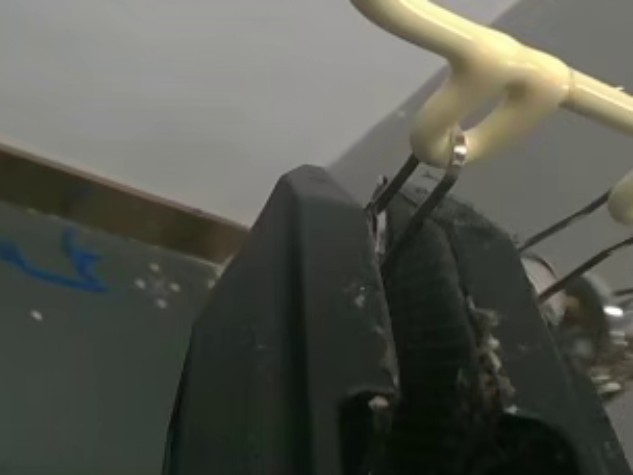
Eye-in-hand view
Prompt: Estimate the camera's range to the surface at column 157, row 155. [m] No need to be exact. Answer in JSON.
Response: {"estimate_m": 0.95}

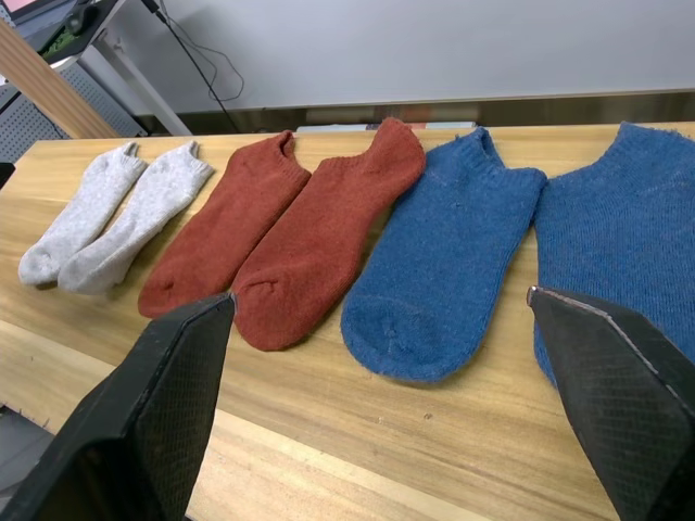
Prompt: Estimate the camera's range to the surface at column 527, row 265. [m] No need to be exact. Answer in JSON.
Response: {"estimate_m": 0.24}

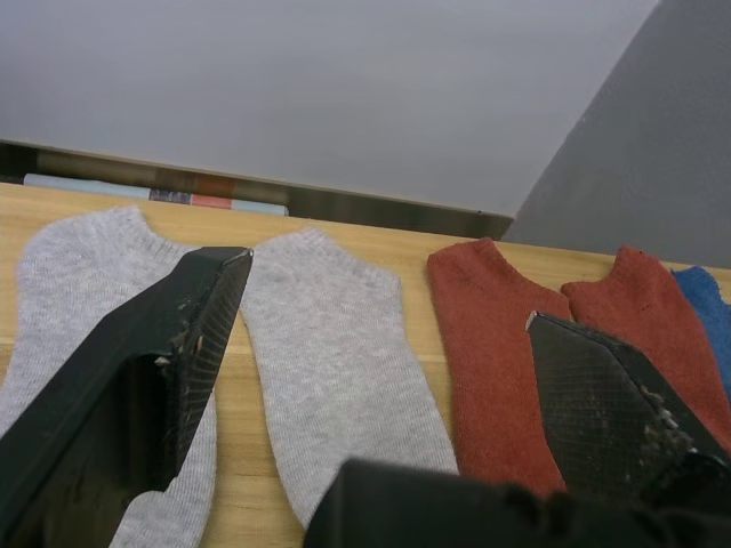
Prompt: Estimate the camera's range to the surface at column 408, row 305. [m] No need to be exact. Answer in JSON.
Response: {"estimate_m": 0.25}

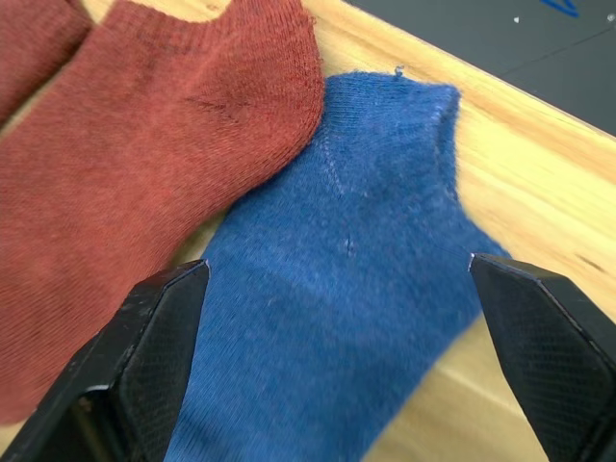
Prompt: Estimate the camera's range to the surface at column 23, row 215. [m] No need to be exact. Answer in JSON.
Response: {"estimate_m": 0.13}

